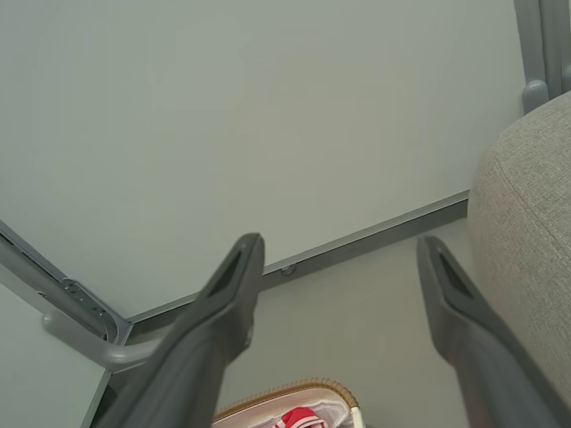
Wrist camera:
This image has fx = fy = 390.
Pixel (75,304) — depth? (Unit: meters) About 0.860 meters from the camera.
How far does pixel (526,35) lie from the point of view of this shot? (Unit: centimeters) Depth: 52.8 centimeters.
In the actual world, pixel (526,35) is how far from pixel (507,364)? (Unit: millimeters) I get 632 millimeters.
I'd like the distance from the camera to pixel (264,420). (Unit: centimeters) Pixel (264,420) sits about 49.9 centimeters away.
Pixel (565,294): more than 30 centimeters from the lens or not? no
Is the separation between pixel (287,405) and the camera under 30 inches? yes
